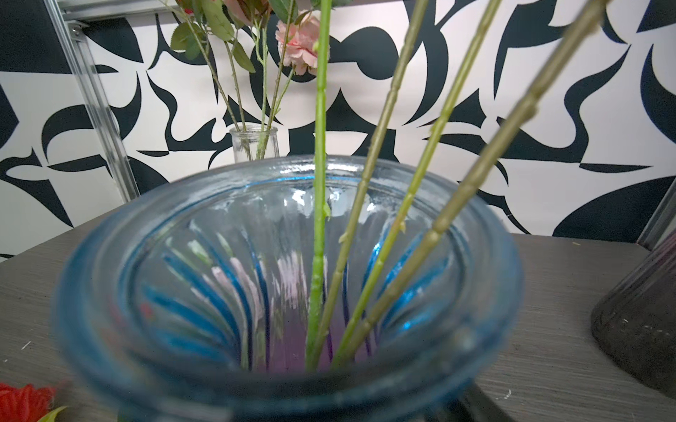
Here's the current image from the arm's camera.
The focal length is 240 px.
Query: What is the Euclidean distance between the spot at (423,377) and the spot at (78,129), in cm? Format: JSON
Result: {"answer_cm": 83.3}
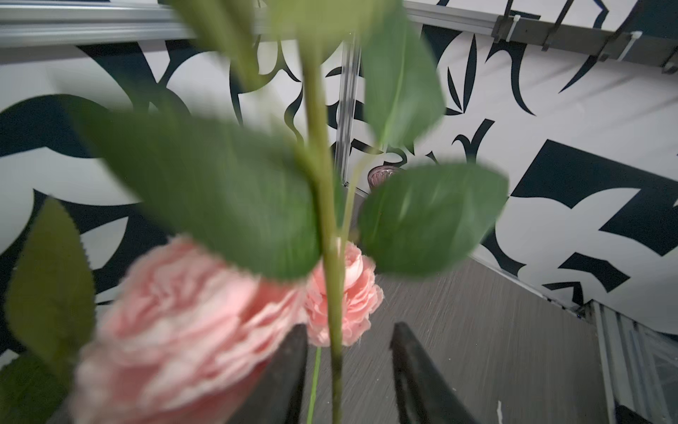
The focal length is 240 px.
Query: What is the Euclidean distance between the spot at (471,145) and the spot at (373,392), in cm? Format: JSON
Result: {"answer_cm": 51.2}
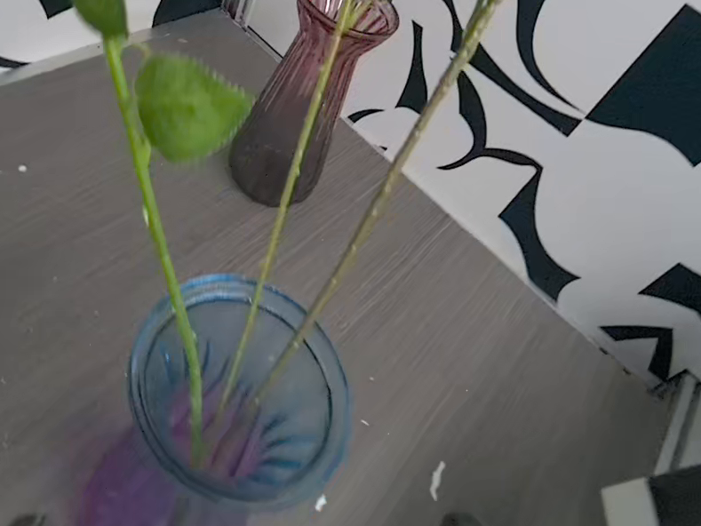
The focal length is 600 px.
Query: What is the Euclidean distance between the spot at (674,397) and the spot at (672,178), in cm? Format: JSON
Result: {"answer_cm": 23.2}
